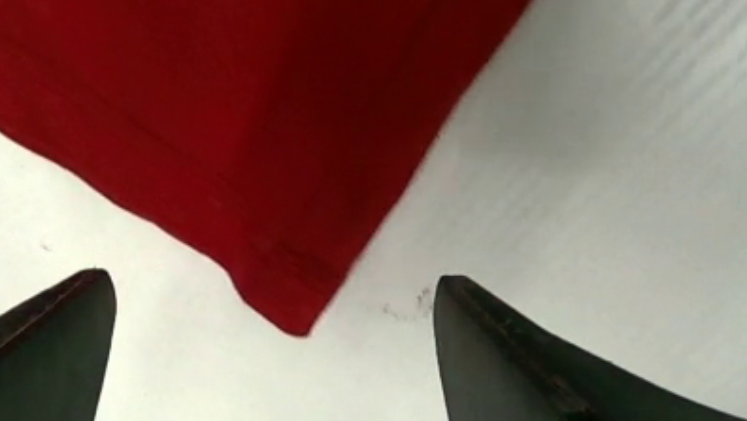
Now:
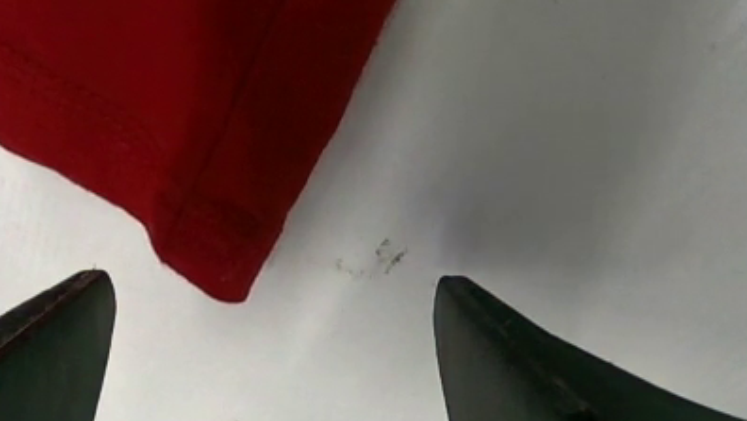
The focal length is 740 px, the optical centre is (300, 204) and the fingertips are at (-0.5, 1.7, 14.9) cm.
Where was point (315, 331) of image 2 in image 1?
[361, 365]
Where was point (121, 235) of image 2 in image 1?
[202, 278]
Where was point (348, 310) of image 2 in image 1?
[390, 347]
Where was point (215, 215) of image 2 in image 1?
[296, 264]
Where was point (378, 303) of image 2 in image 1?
[416, 341]
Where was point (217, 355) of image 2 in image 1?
[272, 386]
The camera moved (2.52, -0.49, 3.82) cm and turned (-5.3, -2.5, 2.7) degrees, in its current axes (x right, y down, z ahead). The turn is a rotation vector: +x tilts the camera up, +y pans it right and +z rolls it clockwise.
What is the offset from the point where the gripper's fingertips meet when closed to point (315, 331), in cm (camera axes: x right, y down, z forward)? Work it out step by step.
In image 1: (361, 365)
Lens distortion: small
With the camera's turn undone = (361, 365) rotated by (5.3, 2.5, -2.7) degrees = (398, 291)
Disparity in x = 398 - 315 = 83 px
Pixels from centre = 398 - 300 = 98 px
Depth = (focal length * move right - pixels from centre * move ahead) / disparity = (740 * 2.52 - 98 * 3.82) / 83 = (1864.8 - 374.36) / 83 = 1490.44 / 83 = 18.0 cm
Right of the camera = (x - centre x) * depth / focal length = (315 - 300) * 18.0 / 740 = 0.4 cm
Down from the camera = (y - centre y) * depth / focal length = (331 - 204) * 18.0 / 740 = 3.1 cm
From the fingertips = (right, down, depth) - fingertips = (0.4, 3.1, 18.0) - (-0.5, 1.7, 14.9) = (0.9, 1.4, 3.1) cm
Between the fingers? no
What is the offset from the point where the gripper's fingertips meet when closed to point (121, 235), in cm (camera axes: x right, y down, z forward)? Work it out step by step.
In image 1: (202, 278)
Lens distortion: small
With the camera's turn undone = (202, 278) rotated by (5.3, 2.5, -2.7) degrees = (237, 213)
Disparity in x = 237 - 121 = 116 px
Pixels from centre = 237 - 300 = -63 px
Depth = (focal length * move right - pixels from centre * move ahead) / disparity = (740 * 2.52 - (-63) * 3.82) / 116 = (1864.8 - (-240.66)) / 116 = 2105.46 / 116 = 18.2 cm
Right of the camera = (x - centre x) * depth / focal length = (121 - 300) * 18.2 / 740 = -4.4 cm
Down from the camera = (y - centre y) * depth / focal length = (235 - 204) * 18.2 / 740 = 0.8 cm
From the fingertips = (right, down, depth) - fingertips = (-4.4, 0.8, 18.2) - (-0.5, 1.7, 14.9) = (-3.9, -0.9, 3.3) cm
Between the fingers? no
